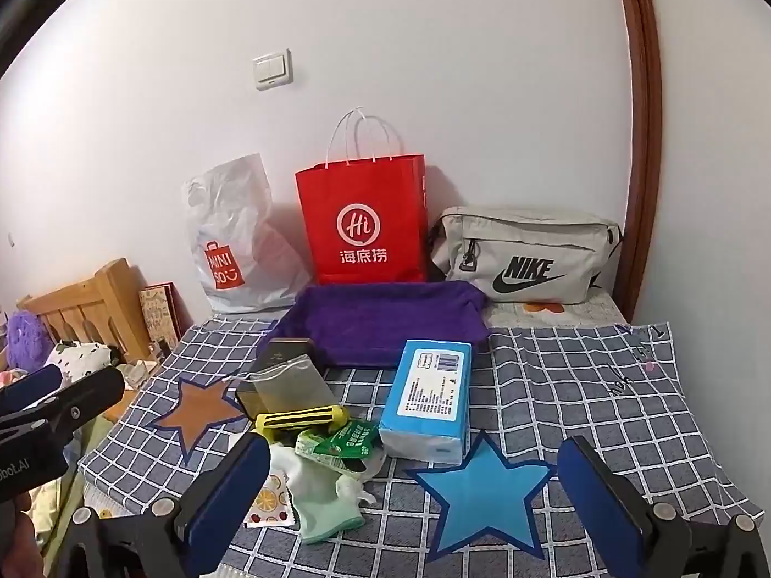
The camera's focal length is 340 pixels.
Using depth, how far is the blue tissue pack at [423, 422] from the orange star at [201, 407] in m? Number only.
0.360
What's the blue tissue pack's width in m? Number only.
0.091
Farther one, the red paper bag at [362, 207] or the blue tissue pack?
red paper bag
